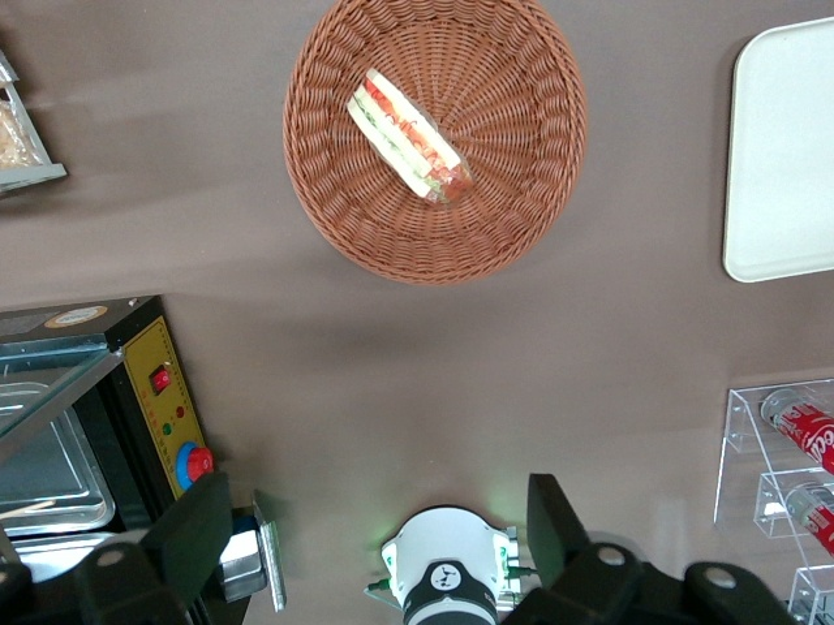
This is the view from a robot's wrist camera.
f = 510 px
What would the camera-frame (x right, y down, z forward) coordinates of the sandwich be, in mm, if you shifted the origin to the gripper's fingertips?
1, -215, 284
